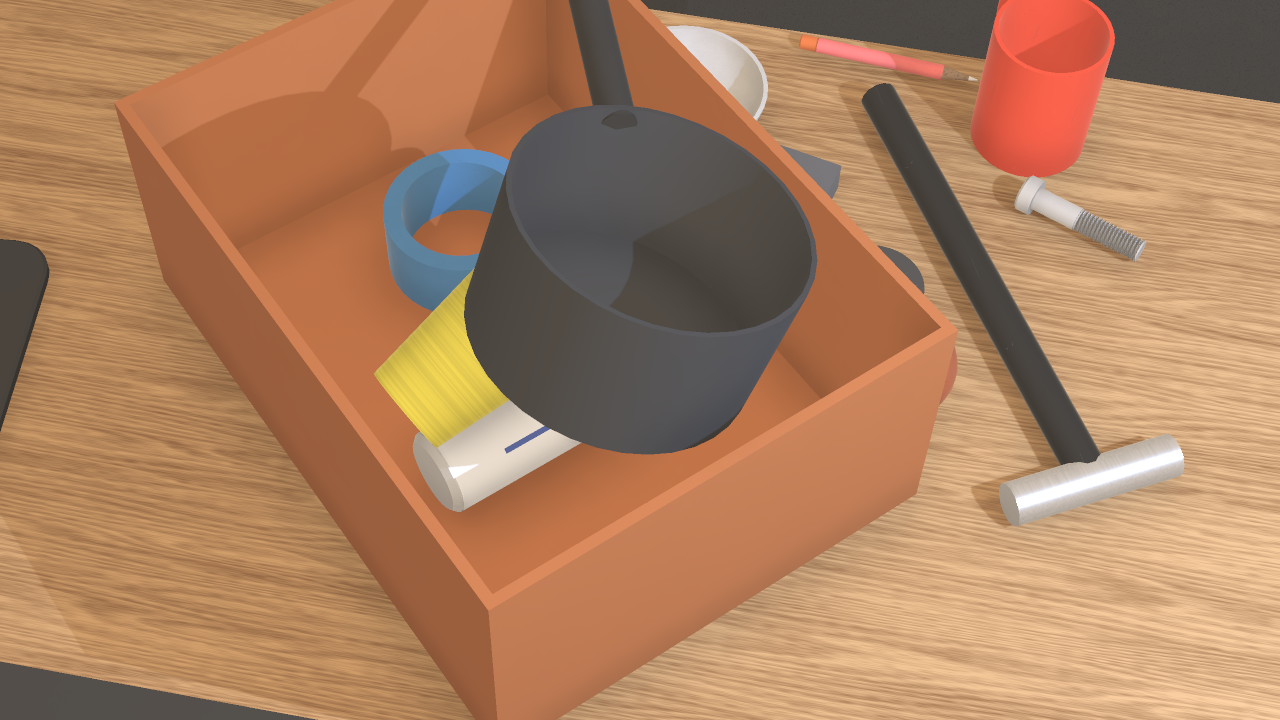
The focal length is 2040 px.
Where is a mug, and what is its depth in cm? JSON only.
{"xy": [1034, 102], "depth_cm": 132.5}
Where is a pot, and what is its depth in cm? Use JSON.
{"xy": [644, 256], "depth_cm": 117.0}
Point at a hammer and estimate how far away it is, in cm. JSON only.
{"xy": [1016, 345], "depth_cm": 127.3}
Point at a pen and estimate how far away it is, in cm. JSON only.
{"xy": [880, 58], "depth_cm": 143.1}
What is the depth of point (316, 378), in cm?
107.3
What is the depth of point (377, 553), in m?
1.156
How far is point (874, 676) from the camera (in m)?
1.167
